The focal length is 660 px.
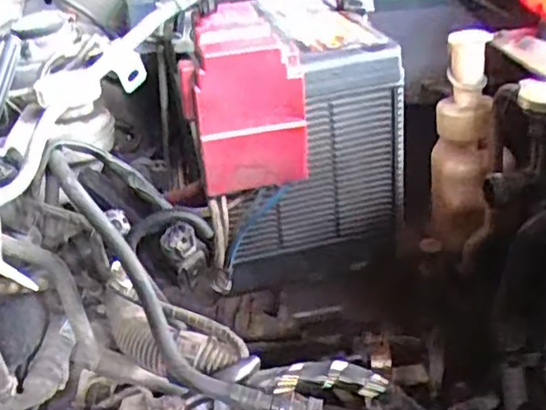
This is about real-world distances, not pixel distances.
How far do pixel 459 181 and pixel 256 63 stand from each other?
1.067 feet

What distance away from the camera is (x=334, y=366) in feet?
1.459

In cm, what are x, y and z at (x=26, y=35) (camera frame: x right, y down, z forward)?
(-27.3, -18.7, 71.7)

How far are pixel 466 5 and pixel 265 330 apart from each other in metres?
0.489

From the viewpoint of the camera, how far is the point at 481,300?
699 mm

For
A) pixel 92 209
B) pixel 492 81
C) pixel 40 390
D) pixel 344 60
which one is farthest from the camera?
pixel 492 81

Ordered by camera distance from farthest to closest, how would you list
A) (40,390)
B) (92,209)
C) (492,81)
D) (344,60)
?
(492,81) > (40,390) > (344,60) > (92,209)

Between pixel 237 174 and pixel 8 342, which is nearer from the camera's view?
pixel 237 174

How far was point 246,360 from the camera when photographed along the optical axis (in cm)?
43.7

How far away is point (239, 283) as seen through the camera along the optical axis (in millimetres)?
577

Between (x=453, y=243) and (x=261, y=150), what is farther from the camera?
(x=453, y=243)

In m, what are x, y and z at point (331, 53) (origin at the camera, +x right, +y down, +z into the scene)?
(0.044, -0.115, 0.505)

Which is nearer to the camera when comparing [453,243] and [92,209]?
[92,209]

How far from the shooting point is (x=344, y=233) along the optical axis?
0.581 metres

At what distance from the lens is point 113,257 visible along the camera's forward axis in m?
0.458

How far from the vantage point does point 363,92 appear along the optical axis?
50.9 centimetres

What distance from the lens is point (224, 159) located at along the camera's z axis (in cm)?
45.4

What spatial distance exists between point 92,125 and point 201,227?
152 millimetres

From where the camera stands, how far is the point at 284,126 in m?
0.456

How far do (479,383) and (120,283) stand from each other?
38.2cm

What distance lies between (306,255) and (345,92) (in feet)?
0.491

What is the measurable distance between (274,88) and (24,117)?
0.247 m

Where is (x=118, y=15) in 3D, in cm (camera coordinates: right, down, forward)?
(-19.1, -23.5, 80.7)
